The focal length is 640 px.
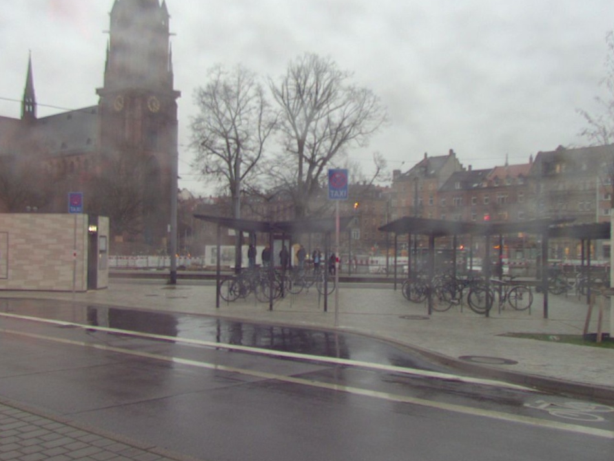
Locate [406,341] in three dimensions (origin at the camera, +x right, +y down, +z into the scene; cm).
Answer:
(166, 182, 1110)

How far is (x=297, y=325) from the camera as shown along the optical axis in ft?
44.4

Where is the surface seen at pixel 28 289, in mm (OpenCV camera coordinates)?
(-10141, 2091, 22631)

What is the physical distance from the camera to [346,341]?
11.4m

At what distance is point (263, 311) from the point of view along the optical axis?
59.0 feet

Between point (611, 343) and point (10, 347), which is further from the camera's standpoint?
point (10, 347)

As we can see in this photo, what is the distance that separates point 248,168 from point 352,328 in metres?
54.3

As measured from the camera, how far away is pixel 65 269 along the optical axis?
22646 millimetres

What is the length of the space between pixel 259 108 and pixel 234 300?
163 feet

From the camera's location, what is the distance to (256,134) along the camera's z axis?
225 feet

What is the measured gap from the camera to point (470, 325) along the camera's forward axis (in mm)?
15653

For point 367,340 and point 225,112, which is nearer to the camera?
point 367,340

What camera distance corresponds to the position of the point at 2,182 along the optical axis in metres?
73.0

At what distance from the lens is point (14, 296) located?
2252 centimetres

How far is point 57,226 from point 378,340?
50.5 ft

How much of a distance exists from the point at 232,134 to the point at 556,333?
51.8 m

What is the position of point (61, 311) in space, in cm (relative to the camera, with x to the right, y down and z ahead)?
(-888, 284, 2262)

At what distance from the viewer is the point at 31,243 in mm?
22672

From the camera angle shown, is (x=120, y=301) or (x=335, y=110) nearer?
(x=120, y=301)

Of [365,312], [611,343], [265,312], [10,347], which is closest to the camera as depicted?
[611,343]

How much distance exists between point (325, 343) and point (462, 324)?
6810 mm

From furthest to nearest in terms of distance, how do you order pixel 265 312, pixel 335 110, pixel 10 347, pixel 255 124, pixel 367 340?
1. pixel 255 124
2. pixel 335 110
3. pixel 10 347
4. pixel 265 312
5. pixel 367 340

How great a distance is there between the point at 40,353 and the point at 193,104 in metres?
45.6
